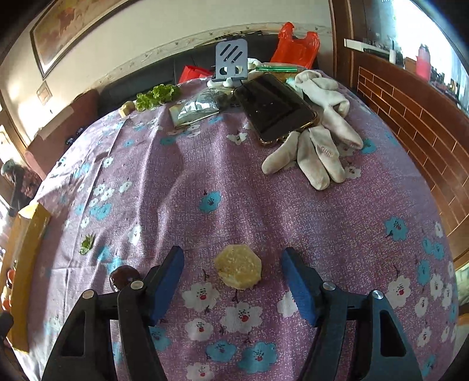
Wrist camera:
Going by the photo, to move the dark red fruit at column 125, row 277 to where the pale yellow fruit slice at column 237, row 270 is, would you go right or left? right
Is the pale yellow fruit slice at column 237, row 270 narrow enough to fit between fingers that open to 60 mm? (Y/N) Y
